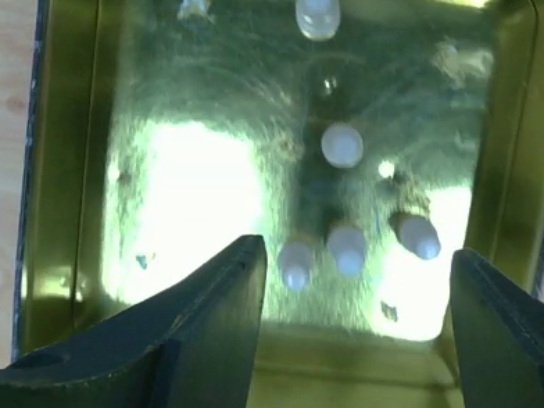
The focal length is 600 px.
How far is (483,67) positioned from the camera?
0.228 meters

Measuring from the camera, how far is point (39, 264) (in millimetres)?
213

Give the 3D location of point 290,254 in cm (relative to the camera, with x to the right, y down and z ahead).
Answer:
(0.8, 1.9, 23.4)

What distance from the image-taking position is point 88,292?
25.6 cm

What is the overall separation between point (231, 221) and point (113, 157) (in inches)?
2.06

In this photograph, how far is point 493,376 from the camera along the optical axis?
94 mm

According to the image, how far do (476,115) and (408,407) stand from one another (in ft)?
0.391

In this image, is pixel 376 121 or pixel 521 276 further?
pixel 376 121

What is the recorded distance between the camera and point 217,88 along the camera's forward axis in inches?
9.40

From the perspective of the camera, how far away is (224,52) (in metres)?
0.236

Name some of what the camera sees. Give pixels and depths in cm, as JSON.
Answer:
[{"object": "gold tin", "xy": [57, 118], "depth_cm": 20.9}]

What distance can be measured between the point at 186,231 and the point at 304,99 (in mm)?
72

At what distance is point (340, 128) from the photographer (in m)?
0.233

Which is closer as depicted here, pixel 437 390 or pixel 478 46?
pixel 478 46

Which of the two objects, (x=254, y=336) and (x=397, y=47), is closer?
(x=254, y=336)

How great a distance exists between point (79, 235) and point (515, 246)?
0.166 metres

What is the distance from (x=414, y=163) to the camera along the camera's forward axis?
0.781ft

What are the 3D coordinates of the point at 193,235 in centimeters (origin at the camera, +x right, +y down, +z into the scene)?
(-3.1, 1.2, 25.1)
